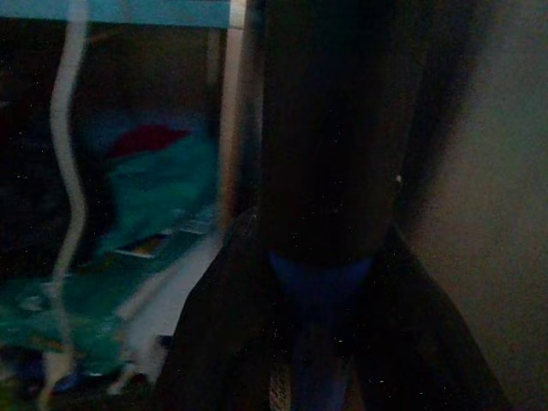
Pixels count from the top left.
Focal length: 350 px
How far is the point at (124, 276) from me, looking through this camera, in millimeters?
The point at (124, 276) sits about 433 millimeters away.
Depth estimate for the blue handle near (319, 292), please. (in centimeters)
It's 6.3 centimeters away.
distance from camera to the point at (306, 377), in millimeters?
It's about 77 millimeters away.
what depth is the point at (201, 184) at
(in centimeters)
Close to 52.1 centimeters.
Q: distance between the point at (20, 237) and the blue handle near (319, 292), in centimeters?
They're about 43.2 centimeters apart.
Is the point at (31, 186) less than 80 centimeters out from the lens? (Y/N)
Y
